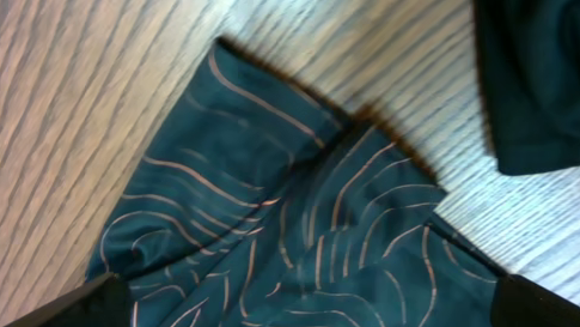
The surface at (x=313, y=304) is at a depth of 23.7 centimeters.
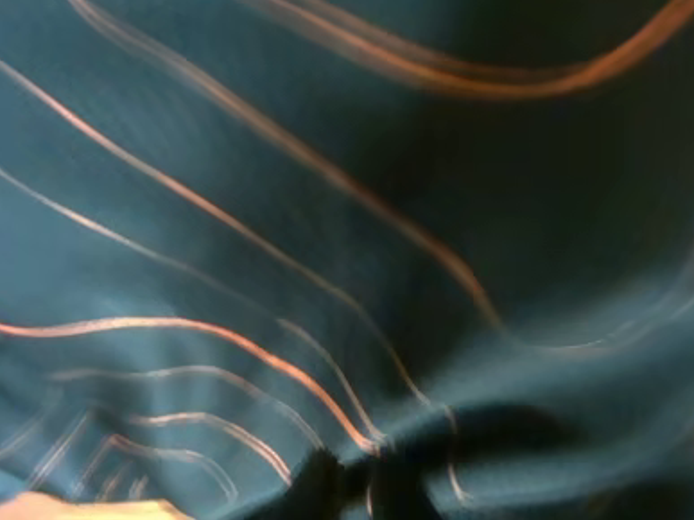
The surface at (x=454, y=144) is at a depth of 10.4 centimeters.
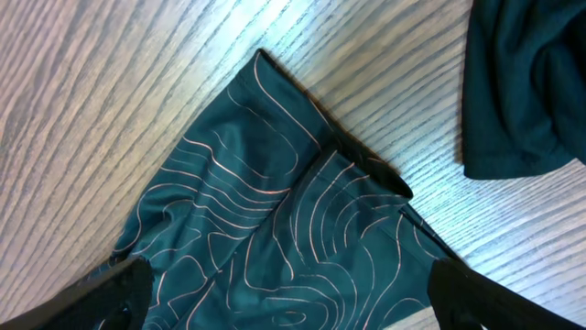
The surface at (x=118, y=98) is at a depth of 19.1 centimeters.
